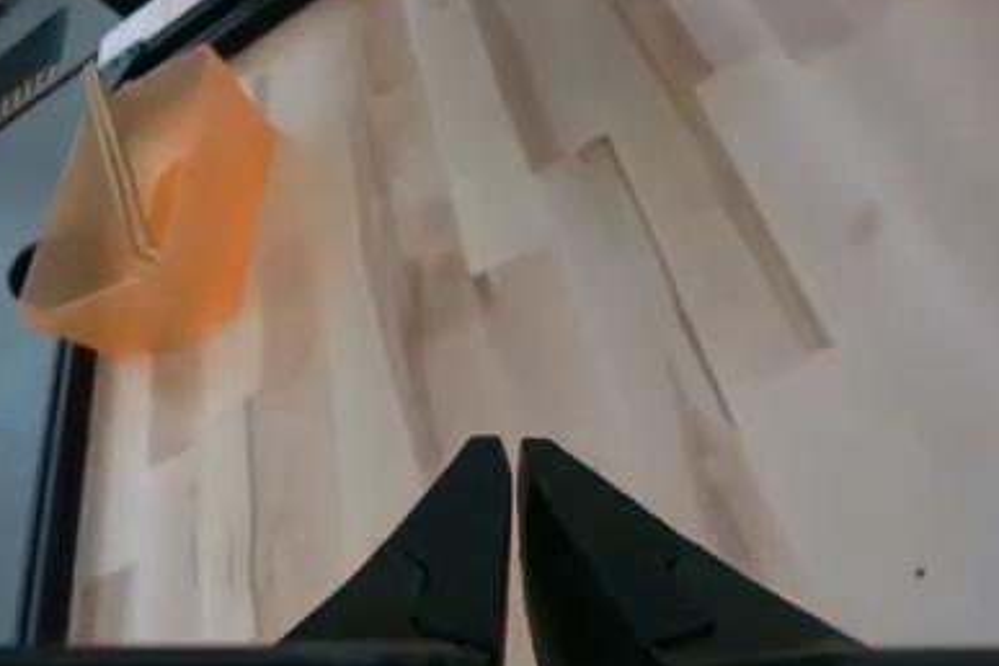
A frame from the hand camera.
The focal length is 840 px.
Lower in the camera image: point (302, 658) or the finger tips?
point (302, 658)

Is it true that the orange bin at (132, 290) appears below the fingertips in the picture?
no

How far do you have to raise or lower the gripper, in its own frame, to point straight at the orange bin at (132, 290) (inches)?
3.3 down

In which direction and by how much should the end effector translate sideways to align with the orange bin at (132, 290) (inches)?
7.1 to the left

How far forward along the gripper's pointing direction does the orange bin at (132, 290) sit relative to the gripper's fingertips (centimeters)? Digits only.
34.4

